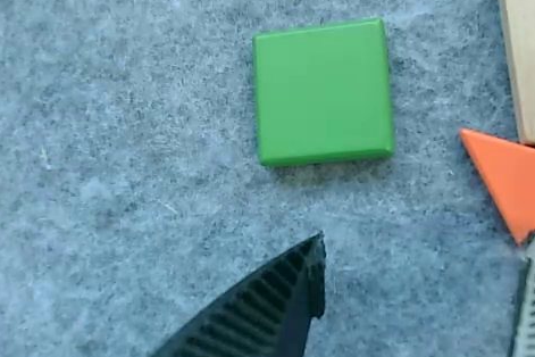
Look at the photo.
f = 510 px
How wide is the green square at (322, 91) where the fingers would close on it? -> 3.4 centimeters
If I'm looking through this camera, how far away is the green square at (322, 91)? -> 12.9 centimeters
